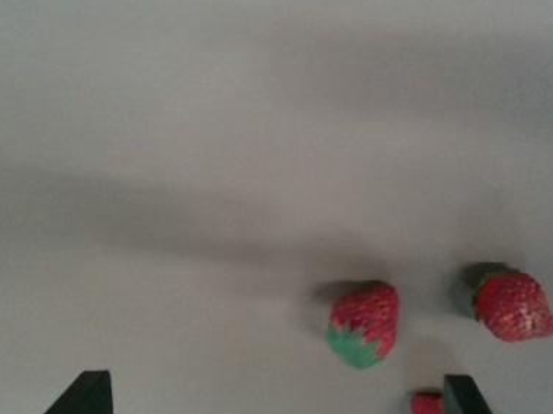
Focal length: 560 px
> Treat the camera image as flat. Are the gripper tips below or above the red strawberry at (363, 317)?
below
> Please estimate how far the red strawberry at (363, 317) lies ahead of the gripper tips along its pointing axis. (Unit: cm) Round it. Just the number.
8
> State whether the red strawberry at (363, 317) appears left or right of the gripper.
right
